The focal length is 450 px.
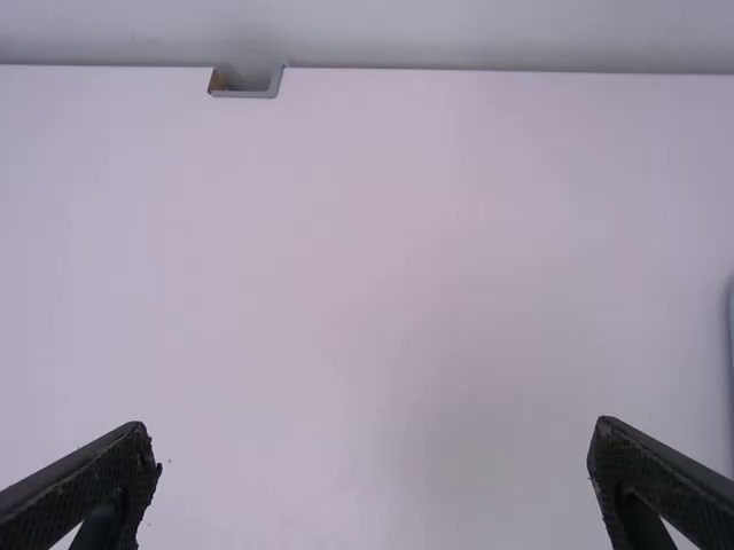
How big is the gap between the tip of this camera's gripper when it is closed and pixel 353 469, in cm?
20.6

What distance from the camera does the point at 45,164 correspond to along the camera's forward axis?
39.0 cm

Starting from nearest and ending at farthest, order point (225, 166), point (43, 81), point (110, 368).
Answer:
point (110, 368)
point (225, 166)
point (43, 81)

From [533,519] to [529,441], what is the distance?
4.3 centimetres

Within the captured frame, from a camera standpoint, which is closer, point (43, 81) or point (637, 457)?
point (637, 457)

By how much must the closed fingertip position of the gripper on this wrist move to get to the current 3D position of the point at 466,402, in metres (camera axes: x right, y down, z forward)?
(0.061, 0.043, 0.190)

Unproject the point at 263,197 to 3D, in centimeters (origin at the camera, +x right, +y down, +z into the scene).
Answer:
(-8.2, -6.4, 34.9)

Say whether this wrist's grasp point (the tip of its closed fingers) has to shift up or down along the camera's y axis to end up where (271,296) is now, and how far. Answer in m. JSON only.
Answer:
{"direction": "up", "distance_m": 0.023}

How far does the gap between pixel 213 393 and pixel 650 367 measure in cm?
28.4

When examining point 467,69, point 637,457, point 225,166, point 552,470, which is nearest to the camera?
point 637,457

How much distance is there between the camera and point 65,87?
0.413 meters

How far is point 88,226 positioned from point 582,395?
388 mm

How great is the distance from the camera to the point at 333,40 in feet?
1.247

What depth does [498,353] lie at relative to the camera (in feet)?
0.953

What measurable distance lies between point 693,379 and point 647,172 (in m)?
0.142

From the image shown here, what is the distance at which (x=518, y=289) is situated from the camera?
30.1cm

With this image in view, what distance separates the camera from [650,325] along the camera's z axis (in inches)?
11.08

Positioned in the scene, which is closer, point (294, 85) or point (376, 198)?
point (376, 198)

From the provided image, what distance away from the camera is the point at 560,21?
1.096ft

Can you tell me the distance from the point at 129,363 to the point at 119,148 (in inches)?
7.40

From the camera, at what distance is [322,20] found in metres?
0.362

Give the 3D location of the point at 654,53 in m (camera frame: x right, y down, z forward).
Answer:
(0.223, -0.177, 0.347)

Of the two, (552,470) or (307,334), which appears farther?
(307,334)

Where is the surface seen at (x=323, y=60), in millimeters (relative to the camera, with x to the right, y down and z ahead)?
(-40, -198, 401)

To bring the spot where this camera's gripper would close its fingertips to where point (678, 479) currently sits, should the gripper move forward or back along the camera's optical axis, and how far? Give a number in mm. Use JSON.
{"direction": "back", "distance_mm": 27}

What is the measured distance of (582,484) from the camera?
0.857ft

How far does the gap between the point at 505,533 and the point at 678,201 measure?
0.244 metres
